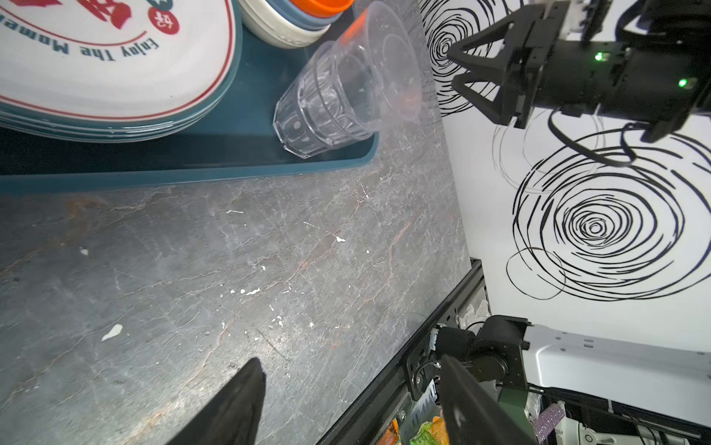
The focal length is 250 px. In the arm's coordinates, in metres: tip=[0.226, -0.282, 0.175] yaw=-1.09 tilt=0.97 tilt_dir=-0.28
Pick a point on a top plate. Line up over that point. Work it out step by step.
Top plate: at (115, 69)
Spot straight below the gripper: (209, 317)
Offset right in the image ≈ -0.079 m
Offset up in the image ≈ 0.158 m
Image right, in the arm's axes = (cos(yaw), sin(yaw)) = (cos(-1.09), sin(-1.09)) = (0.462, -0.887)
Image up, in the arm's axes = (-sin(yaw), cos(yaw)) = (0.887, 0.462)
Move = offset right × image right + offset up × image up = -0.079 × (0.462, -0.887) + 0.158 × (0.887, 0.462) = (0.104, 0.143) m
Target = tip + move = (0.226, -0.282) + (0.104, 0.143) = (0.330, -0.139) m
Length of the move = √(0.104² + 0.143²) = 0.177 m
Lined up before moving (within 0.02 m)? 0.177 ≥ 0.02, so no
